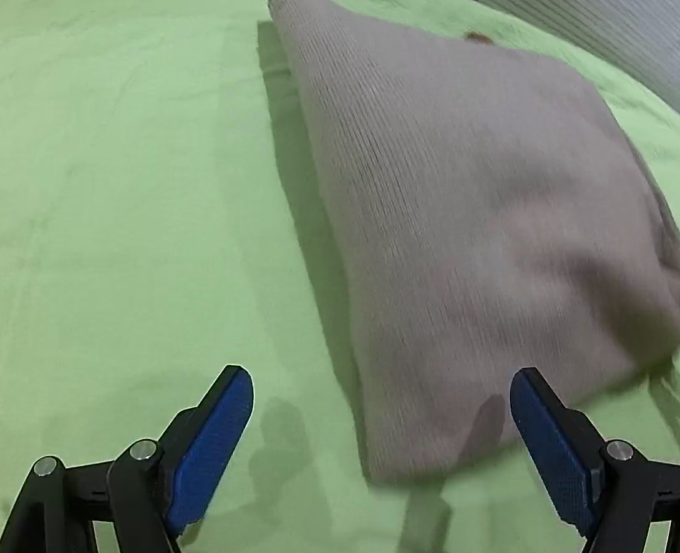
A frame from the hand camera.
the spot at (259, 158) range from camera (m) = 0.19
green sheet position in the image = (75, 196)
the spot at (63, 281) depth value (m) = 0.14
